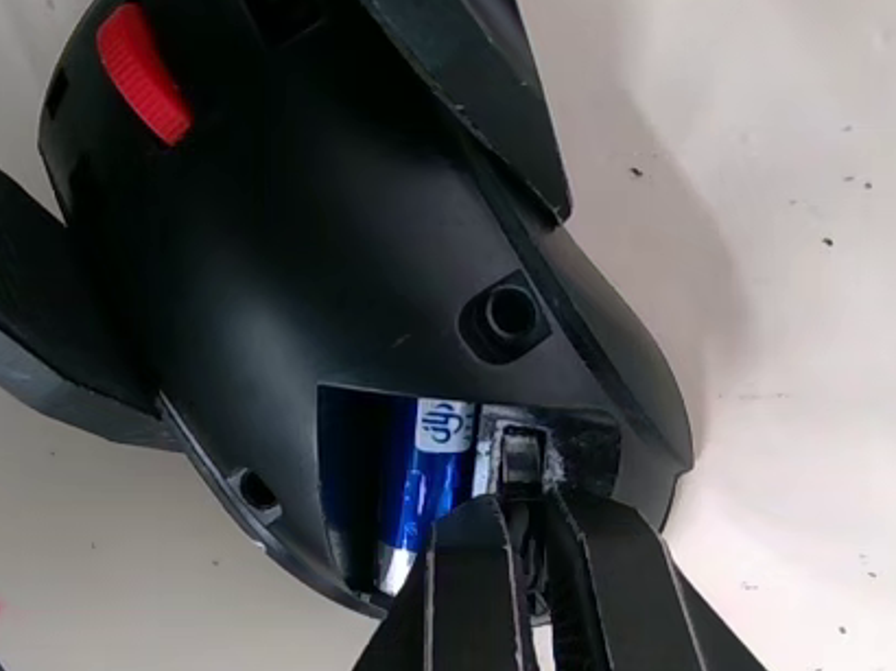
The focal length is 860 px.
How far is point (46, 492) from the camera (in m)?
0.151
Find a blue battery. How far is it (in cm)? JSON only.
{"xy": [420, 484], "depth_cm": 10.9}
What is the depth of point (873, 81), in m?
0.101
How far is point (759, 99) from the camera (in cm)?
10.5
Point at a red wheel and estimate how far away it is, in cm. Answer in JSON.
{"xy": [145, 66], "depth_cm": 9.9}
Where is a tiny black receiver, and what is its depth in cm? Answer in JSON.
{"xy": [516, 451], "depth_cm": 10.3}
